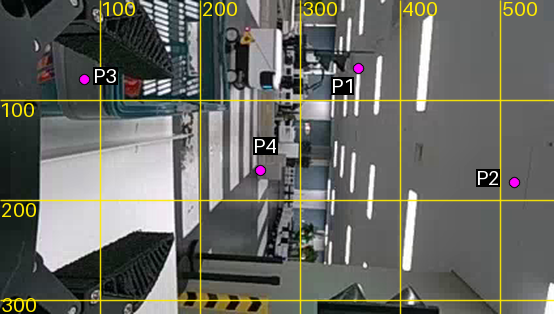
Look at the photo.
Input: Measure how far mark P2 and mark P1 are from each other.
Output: approx. 663 centimeters
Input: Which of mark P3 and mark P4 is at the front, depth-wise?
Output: mark P3
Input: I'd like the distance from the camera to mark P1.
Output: approx. 821 centimeters
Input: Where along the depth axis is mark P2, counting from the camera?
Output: approx. 219 centimeters
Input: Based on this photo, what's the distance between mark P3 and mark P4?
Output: approx. 663 centimeters
